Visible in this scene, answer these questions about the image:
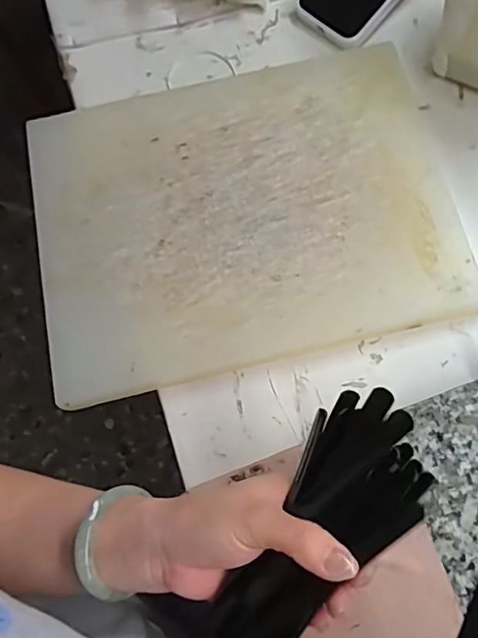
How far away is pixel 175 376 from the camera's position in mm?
425

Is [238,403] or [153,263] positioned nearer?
[238,403]

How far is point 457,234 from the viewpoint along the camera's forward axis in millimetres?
424

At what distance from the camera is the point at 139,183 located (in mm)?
500

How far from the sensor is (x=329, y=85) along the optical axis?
0.513m

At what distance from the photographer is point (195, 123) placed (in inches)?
20.61

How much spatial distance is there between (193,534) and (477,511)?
0.194 metres

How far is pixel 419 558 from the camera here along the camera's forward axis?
0.316m

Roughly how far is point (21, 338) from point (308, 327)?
109.0 centimetres

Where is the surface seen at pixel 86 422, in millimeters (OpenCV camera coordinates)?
(-327, 240, 1222)

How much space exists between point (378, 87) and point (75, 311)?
1.098 ft

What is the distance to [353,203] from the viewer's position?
1.501 feet

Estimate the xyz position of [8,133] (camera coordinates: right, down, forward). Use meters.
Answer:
(-0.579, -0.462, 1.609)

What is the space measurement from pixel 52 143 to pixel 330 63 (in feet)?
0.868

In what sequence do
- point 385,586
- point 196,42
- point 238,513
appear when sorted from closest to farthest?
point 238,513
point 385,586
point 196,42

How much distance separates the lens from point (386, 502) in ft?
0.904

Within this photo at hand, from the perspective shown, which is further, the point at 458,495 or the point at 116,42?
the point at 116,42

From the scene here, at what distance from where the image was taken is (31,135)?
0.550 metres

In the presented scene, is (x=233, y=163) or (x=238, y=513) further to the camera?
(x=233, y=163)

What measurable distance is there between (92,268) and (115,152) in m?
0.115

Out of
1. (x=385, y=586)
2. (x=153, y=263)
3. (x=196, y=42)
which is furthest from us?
(x=196, y=42)

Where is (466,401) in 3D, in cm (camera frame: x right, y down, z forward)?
(16.7, 6.1, 35.9)

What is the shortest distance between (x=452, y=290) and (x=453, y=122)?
0.610 feet
